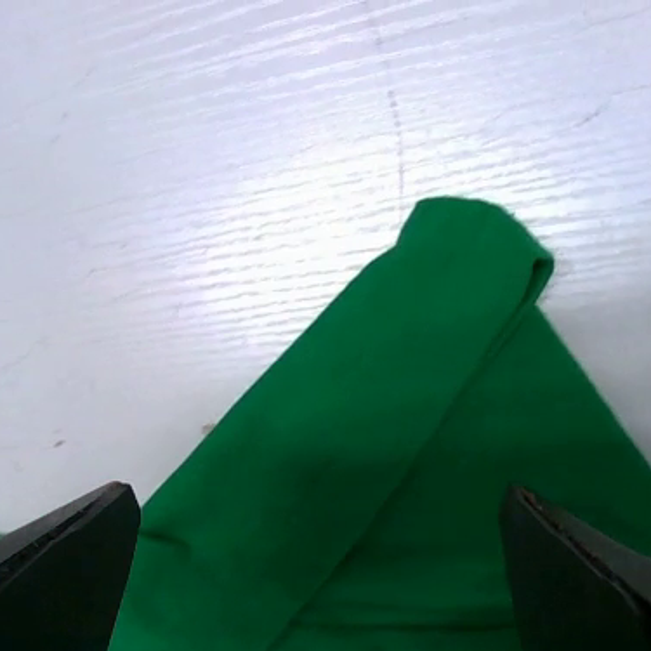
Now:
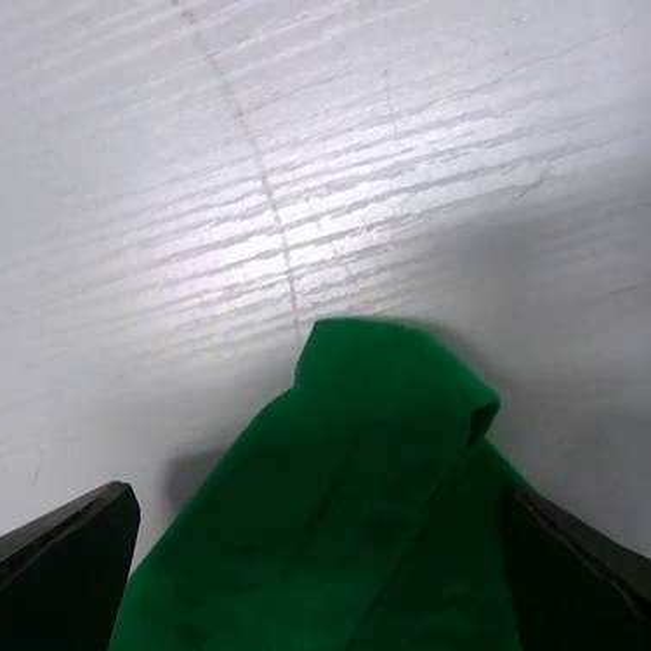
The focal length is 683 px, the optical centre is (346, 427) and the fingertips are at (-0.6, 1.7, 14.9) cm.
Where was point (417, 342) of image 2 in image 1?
[498, 213]
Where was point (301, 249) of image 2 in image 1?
[412, 148]
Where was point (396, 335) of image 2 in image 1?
[482, 208]
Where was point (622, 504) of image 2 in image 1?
[637, 368]
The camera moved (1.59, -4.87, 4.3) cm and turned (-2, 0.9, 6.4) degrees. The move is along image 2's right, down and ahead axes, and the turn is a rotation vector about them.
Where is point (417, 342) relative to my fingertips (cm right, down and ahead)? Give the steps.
Match in image 1: (498, 213)
Lens distortion: small
Corrected for the turn = (498, 213) rotated by (2, -0.9, -6.4) degrees = (462, 172)
Parallax in y = 172 - 342 = -170 px
Pixels from centre = 172 - 427 = -255 px
Depth = (focal length * move down - pixels from centre * move ahead) / parallax = (683 * (-4.87) - (-255) * 4.3) / (-170) = (-3326.21 - (-1096.5)) / (-170) = -2229.71 / (-170) = 13.1 cm
Right of the camera = (x - centre x) * depth / focal length = (417 - 346) * 13.1 / 683 = 1.4 cm
Down from the camera = (y - centre y) * depth / focal length = (342 - 427) * 13.1 / 683 = -1.6 cm
Offset = (right, down, depth) - fingertips = (1.4, -1.6, 13.1) - (-0.6, 1.7, 14.9) = (2.0, -3.3, -1.8) cm
Would closing now pinch that exact spot? no
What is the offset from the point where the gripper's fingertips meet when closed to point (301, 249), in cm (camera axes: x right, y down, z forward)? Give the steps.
Match in image 1: (412, 148)
Lens distortion: small
Corrected for the turn = (412, 148) rotated by (2, -0.9, -6.4) degrees = (369, 115)
Parallax in y = 115 - 249 = -134 px
Pixels from centre = 115 - 427 = -312 px
Depth = (focal length * move down - pixels from centre * move ahead) / parallax = (683 * (-4.87) - (-312) * 4.3) / (-134) = (-3326.21 - (-1341.6)) / (-134) = -1984.61 / (-134) = 14.8 cm
Right of the camera = (x - centre x) * depth / focal length = (301 - 346) * 14.8 / 683 = -1.0 cm
Down from the camera = (y - centre y) * depth / focal length = (249 - 427) * 14.8 / 683 = -3.9 cm
Offset = (right, down, depth) - fingertips = (-1.0, -3.9, 14.8) - (-0.6, 1.7, 14.9) = (-0.4, -5.6, -0.1) cm
Would closing now pinch that exact spot? no
